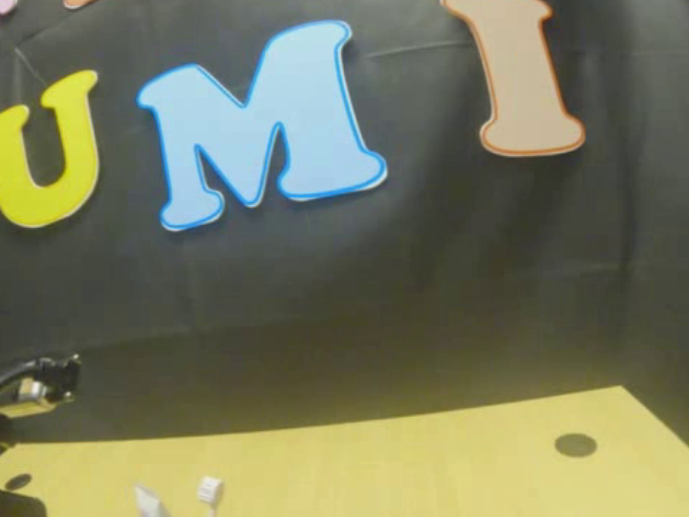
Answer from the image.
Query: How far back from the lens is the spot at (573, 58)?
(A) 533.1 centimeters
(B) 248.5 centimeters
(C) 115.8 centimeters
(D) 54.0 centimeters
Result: D
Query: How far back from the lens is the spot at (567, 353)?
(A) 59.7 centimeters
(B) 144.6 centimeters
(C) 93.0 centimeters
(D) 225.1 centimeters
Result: A
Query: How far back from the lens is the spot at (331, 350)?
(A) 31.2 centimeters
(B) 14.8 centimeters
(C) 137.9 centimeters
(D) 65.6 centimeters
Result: D
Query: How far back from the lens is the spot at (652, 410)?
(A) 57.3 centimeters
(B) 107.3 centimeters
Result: A
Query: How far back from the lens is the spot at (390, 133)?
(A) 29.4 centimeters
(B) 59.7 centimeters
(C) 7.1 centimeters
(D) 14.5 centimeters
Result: B
